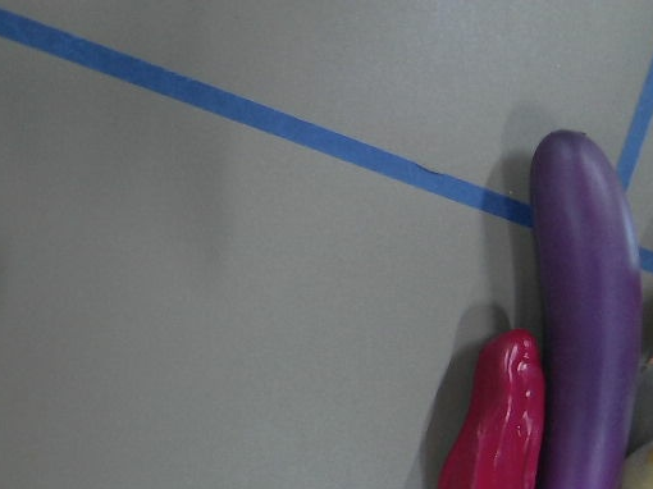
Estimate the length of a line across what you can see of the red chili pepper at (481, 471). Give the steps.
Real size ≈ 4.1 cm
Opposite edges: (442, 471), (535, 472)
Size in the image = √((535 - 442)² + (472 - 471)²) = 93 px
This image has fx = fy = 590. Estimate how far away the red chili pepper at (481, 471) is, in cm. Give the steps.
Depth = focal length · real size / size in the image = 590 · 4.1 / 93 = 26.0 cm
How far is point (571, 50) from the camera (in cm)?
26.9
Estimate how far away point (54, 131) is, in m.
0.24
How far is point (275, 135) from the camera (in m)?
0.25
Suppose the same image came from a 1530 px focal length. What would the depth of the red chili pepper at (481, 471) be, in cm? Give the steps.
Depth = focal length · real size / size in the image = 1530 · 4.1 / 93 = 67.5 cm
